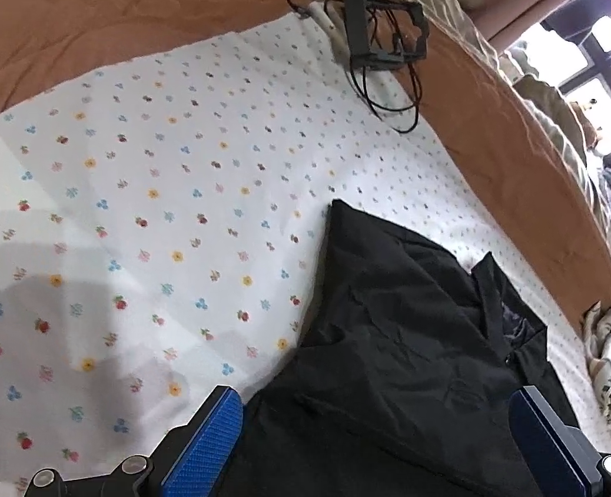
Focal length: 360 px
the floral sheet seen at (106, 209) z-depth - 18.3 centimeters
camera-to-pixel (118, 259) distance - 17.4 centimeters
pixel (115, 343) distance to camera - 15.1 centimeters
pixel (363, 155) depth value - 39.6 centimeters
